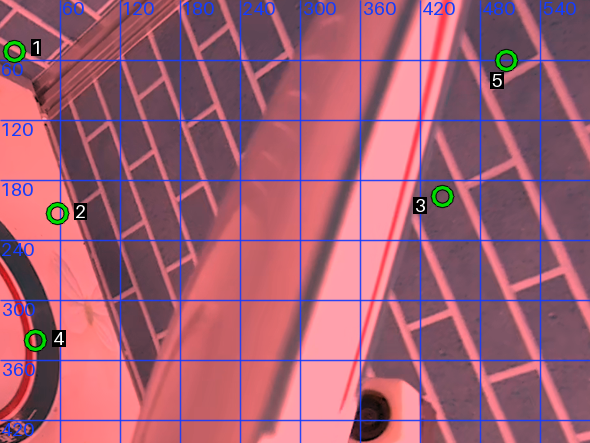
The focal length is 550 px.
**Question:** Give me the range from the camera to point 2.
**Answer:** around 55.6 cm

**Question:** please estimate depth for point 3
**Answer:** around 59.0 cm

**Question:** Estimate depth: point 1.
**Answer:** around 61.5 cm

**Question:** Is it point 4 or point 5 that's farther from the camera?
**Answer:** point 5

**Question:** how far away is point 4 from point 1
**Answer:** around 35.8 cm

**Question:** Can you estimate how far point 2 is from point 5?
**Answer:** around 41.4 cm

